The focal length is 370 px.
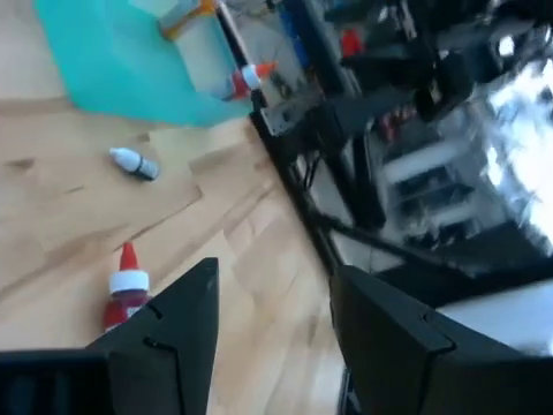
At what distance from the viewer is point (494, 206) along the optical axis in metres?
3.750

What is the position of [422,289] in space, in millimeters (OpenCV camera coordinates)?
(254, 145, 676)

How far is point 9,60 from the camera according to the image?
0.839 ft

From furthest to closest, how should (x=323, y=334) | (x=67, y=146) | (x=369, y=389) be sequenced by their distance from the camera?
(x=323, y=334), (x=67, y=146), (x=369, y=389)

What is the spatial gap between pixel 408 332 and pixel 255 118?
0.628 m

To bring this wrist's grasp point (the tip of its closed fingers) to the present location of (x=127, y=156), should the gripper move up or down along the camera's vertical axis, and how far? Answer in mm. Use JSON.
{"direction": "up", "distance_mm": 66}

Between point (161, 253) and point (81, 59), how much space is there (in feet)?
0.560

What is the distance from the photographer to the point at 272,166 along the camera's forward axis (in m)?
0.670

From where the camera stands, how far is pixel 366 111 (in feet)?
2.039

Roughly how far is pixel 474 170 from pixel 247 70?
3.966 m

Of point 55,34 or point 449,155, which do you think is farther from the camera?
point 449,155

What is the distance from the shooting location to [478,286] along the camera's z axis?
0.629 meters

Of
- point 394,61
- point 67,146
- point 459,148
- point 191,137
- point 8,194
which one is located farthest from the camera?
point 459,148

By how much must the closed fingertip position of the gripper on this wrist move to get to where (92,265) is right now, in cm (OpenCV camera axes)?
(-13.2, 2.1, 14.6)

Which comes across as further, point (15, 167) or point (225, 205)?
point (225, 205)

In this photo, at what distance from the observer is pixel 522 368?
0.047m

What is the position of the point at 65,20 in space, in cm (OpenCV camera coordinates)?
(-16.7, -14.8, 28.2)

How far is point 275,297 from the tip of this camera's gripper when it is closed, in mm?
392

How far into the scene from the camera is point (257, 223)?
0.528 m

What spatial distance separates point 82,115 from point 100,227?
0.327ft

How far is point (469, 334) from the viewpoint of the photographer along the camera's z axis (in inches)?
2.70

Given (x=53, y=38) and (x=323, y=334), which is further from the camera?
(x=323, y=334)

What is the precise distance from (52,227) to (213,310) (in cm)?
19.9

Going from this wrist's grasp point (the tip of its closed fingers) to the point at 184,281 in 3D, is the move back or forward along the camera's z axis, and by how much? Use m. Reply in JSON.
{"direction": "back", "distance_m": 0.024}

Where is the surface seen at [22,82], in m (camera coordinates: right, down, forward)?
(-0.187, -0.092, 0.259)

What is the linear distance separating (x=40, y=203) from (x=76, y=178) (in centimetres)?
4.0

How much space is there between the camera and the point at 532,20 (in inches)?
15.11
